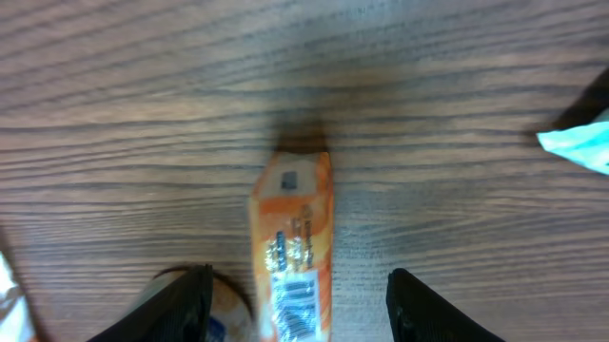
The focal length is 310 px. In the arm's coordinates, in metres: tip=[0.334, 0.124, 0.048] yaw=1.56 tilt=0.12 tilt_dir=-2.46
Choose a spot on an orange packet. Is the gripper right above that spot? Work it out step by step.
Orange packet: at (292, 195)
Spot straight below the gripper: (302, 272)
Offset right in the image ≈ -0.004 m
Offset up in the image ≈ 0.025 m
Image right, in the arm's axes = (cos(yaw), sin(yaw)) = (cos(1.56), sin(1.56)) = (0.011, 1.000)
Image up, in the arm's axes = (-sin(yaw), cos(yaw)) = (-1.000, 0.011)
Move = offset right × image right + offset up × image up = -0.004 × (0.011, 1.000) + 0.025 × (-1.000, 0.011) = (-0.025, -0.004) m
Goal = tip + move = (0.334, 0.124) + (-0.025, -0.004) = (0.309, 0.120) m
Distance to move = √((-0.025)² + (-0.004)²) = 0.025 m
Lined up (within 0.02 m)? 0.025 ≥ 0.02, so no
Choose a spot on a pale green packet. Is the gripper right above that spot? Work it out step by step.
Pale green packet: at (580, 142)
Spot straight below the gripper: (302, 272)
Offset right in the image ≈ 0.097 m
Offset up in the image ≈ 0.038 m
Image right, in the arm's axes = (cos(yaw), sin(yaw)) = (cos(1.56), sin(1.56)) = (0.011, 1.000)
Image up, in the arm's axes = (-sin(yaw), cos(yaw)) = (-1.000, 0.011)
Move = offset right × image right + offset up × image up = 0.097 × (0.011, 1.000) + 0.038 × (-1.000, 0.011) = (-0.037, 0.097) m
Goal = tip + move = (0.334, 0.124) + (-0.037, 0.097) = (0.297, 0.221) m
Distance to move = √((-0.037)² + 0.097²) = 0.104 m
Lined up (within 0.02 m)? 0.104 ≥ 0.02, so no
